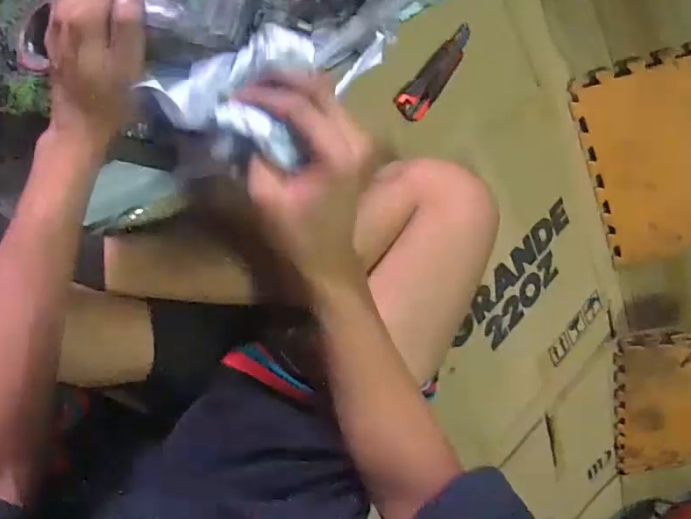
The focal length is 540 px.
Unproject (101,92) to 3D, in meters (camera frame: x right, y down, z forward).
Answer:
(-0.161, -0.107, 0.316)

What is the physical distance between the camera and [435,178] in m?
0.533

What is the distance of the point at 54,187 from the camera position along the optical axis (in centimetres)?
31.5

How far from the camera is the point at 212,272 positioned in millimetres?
474

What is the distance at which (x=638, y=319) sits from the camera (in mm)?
1019

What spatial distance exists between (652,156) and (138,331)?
86.4cm

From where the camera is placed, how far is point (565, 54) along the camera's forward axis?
769 mm

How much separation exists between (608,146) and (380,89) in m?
0.485

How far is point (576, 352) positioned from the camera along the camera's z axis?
947 mm

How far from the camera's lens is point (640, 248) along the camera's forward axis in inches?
36.78

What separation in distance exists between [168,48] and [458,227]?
12.89 inches

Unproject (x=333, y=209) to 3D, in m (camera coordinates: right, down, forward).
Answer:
(-0.007, -0.031, 0.336)

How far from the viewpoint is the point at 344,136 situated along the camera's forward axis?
325 millimetres

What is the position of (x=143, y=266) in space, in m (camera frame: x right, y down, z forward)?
(-0.175, 0.009, 0.449)

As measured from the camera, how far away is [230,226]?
510 mm
